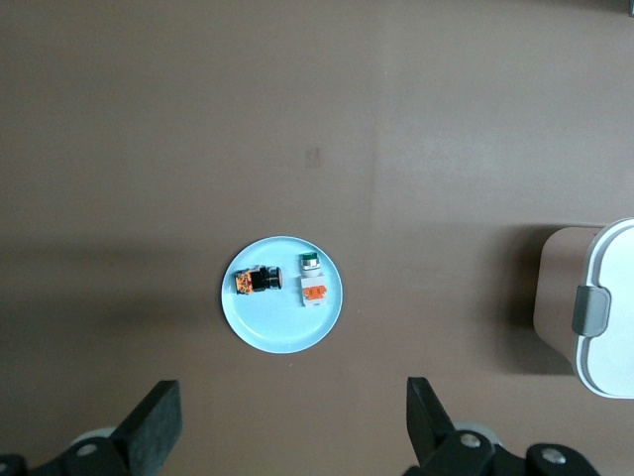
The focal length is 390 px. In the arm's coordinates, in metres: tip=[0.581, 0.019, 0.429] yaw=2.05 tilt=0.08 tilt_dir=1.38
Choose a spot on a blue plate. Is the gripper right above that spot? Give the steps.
Blue plate: at (282, 327)
Spot straight below the gripper: (296, 245)
Gap right in the picture ≈ -0.026 m
Gap up in the picture ≈ -0.131 m
Picture right, in the arm's axes = (cos(yaw), sin(yaw)) = (cos(2.05), sin(2.05)) = (-0.461, 0.887)
Picture up, in the arm's axes = (-sin(yaw), cos(yaw)) = (-0.887, -0.461)
Move = gap right × picture right + gap up × picture up = -0.026 × (-0.461, 0.887) + (-0.131) × (-0.887, -0.461) = (0.128, 0.037) m
New position = tip + move = (0.581, 0.019) + (0.128, 0.037) = (0.709, 0.056) m
Length of the move = √(0.128² + 0.037²) = 0.133 m
Lined up (within 0.02 m)? 0.133 ≥ 0.02, so no
